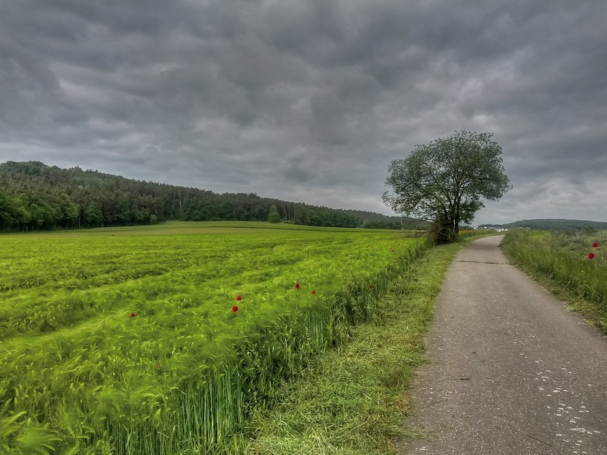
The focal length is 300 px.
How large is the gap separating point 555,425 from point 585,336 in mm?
3795

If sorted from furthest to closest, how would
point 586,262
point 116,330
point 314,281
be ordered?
1. point 586,262
2. point 314,281
3. point 116,330

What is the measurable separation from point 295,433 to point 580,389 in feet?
12.4

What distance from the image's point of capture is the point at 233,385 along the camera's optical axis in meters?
3.35

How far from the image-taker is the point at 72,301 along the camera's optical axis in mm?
8914

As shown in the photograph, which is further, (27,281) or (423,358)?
(27,281)

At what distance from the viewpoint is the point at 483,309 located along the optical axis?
7891 millimetres

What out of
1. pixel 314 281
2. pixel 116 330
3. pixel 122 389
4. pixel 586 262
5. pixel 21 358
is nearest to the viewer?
pixel 122 389

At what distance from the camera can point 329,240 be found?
41.5m

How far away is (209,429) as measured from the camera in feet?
9.71

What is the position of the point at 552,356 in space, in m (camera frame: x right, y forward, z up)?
(4.11, 4.97, -2.13)

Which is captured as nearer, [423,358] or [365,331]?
[423,358]

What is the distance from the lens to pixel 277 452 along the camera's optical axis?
2805 mm

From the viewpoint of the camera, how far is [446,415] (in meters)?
3.46

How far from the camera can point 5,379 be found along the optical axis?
3.56 metres

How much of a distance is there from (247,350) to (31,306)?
333 inches

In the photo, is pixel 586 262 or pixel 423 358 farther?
pixel 586 262

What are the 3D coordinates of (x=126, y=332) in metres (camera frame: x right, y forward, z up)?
(-2.91, 4.94, -1.73)

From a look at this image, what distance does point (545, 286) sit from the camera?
34.2 feet

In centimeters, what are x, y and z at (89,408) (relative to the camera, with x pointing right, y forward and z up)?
(-179, 252, -152)

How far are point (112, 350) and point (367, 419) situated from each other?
3564mm

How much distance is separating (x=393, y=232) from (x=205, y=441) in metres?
70.0

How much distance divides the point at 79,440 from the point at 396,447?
2.73 meters
